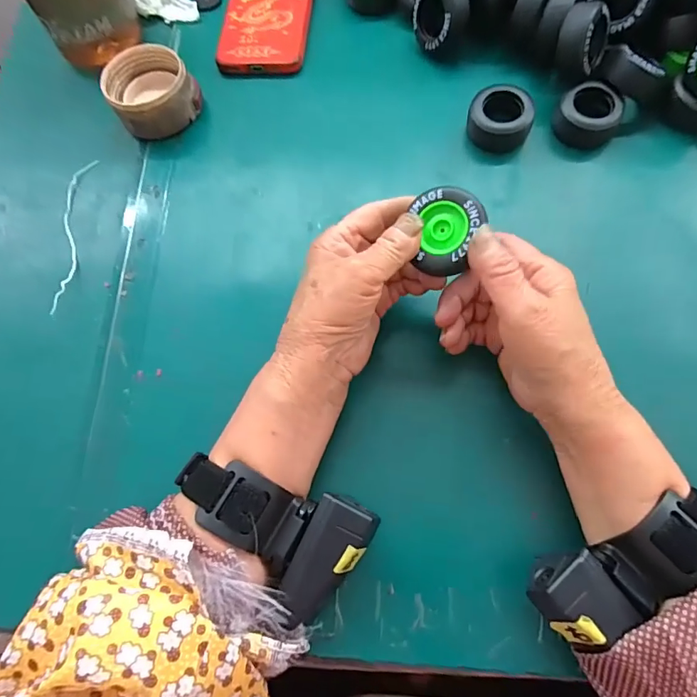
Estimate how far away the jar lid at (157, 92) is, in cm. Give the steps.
Endpoints: (123, 51), (181, 132)
Physical size ≈ 8.3 cm
Apparent size = √((181 − 123)² + (132 − 51)²) = 100 px
Focal length ≈ 450 px
Distance = focal length × physical size / apparent size = 450 × 8.3 / 100 = 37.4 cm
